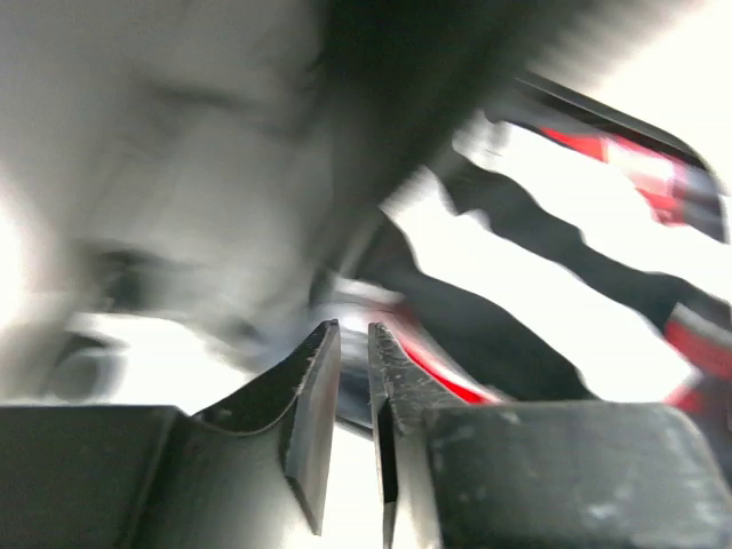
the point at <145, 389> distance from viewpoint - 35.7 cm
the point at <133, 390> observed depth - 35.4 cm
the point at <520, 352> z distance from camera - 34.3 cm
